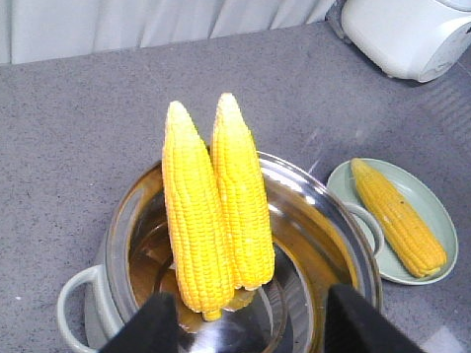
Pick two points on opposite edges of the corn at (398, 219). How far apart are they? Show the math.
Physical span ≈ 18.3 cm
Endpoints: (358, 159), (433, 272)
Span in the image = √((433 − 358)² + (272 − 159)²) = 136 px
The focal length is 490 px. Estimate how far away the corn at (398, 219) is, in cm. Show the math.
Distance = focal length × physical span ÷ span in the image = 490 × 18.3 ÷ 136 = 65.9 cm
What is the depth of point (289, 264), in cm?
50.4
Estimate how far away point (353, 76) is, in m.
0.90
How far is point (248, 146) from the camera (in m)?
0.43
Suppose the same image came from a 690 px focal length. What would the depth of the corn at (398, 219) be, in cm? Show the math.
Distance = focal length × physical span ÷ span in the image = 690 × 18.3 ÷ 136 = 92.8 cm
